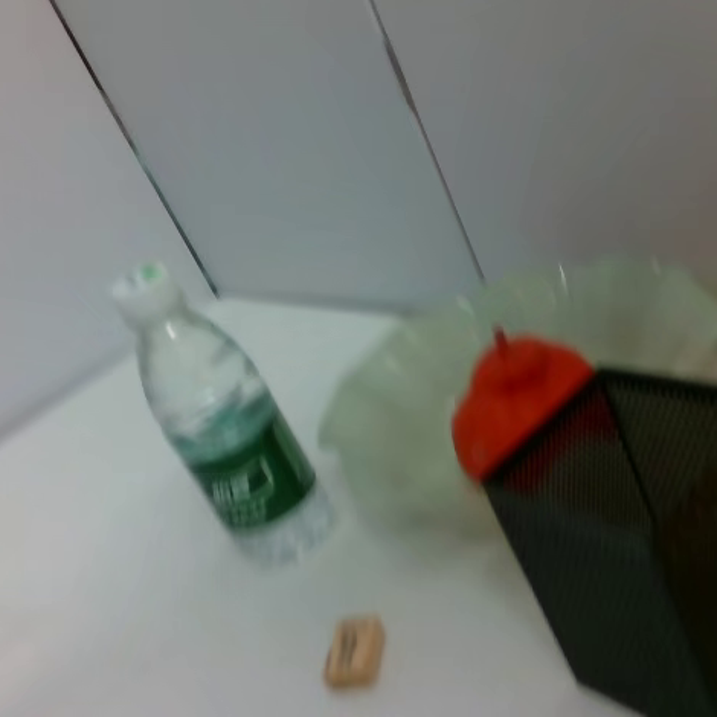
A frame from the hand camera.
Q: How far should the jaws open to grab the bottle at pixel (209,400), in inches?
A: 2.2 in.
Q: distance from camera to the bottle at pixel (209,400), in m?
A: 0.468 m.
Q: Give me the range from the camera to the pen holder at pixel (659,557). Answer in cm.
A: 26.6 cm.
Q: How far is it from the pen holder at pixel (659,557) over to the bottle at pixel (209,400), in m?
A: 0.262 m.
